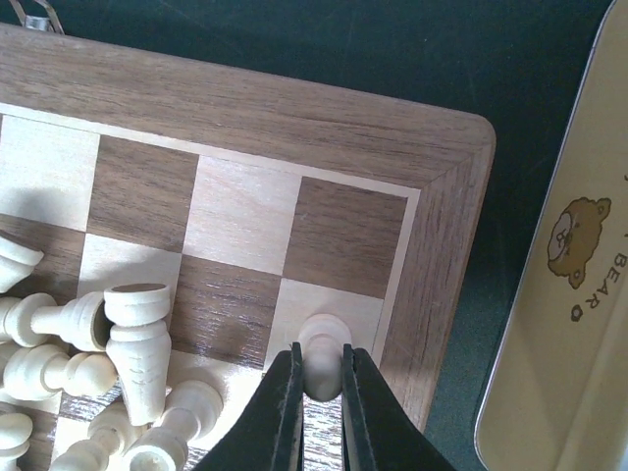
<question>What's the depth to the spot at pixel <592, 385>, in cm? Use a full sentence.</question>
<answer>From the look of it, the spot at pixel <592, 385> is 9.0cm from the camera.</answer>
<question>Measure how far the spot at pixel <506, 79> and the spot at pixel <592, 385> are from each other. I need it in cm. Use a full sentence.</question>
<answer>The spot at pixel <506, 79> and the spot at pixel <592, 385> are 9.6cm apart.</answer>
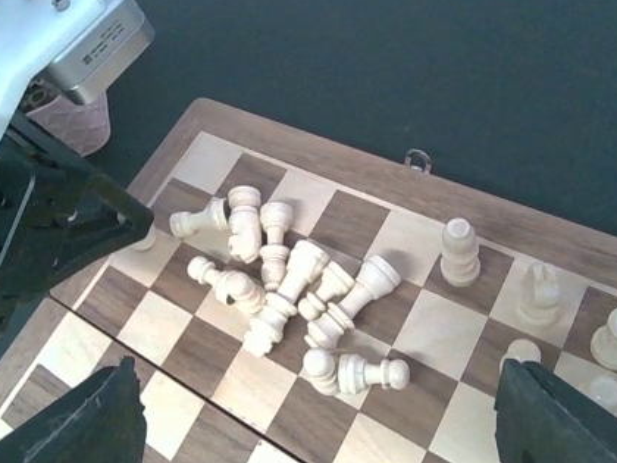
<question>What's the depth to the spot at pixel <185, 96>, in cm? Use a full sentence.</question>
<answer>From the look of it, the spot at pixel <185, 96> is 38.5cm from the camera.</answer>
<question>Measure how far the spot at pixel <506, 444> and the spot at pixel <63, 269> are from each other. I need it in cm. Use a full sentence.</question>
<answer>The spot at pixel <506, 444> and the spot at pixel <63, 269> are 19.9cm apart.</answer>
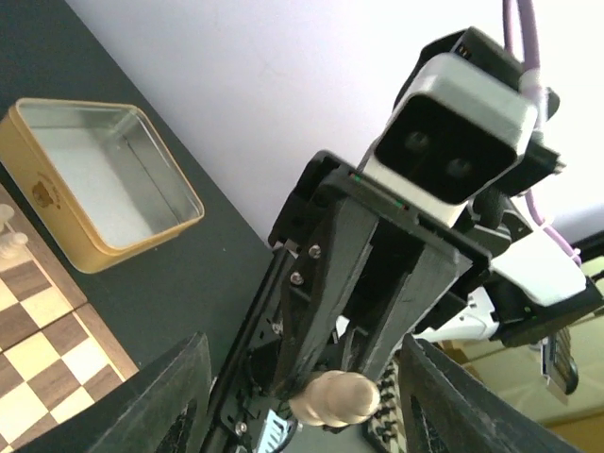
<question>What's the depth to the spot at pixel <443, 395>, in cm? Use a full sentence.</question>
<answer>From the look of it, the spot at pixel <443, 395> is 6.6cm from the camera.</answer>
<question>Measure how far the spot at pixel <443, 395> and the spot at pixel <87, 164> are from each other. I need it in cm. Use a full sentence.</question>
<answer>The spot at pixel <443, 395> and the spot at pixel <87, 164> are 51.2cm apart.</answer>
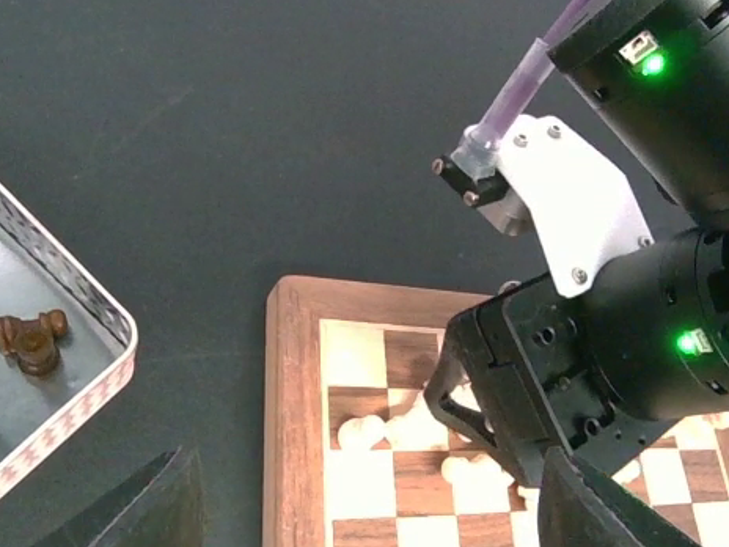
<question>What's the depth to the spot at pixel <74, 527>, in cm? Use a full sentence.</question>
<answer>From the look of it, the spot at pixel <74, 527> is 6.7cm from the camera.</answer>
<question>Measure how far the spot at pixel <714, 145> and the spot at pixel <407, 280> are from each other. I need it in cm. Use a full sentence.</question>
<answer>The spot at pixel <714, 145> and the spot at pixel <407, 280> are 24.1cm apart.</answer>
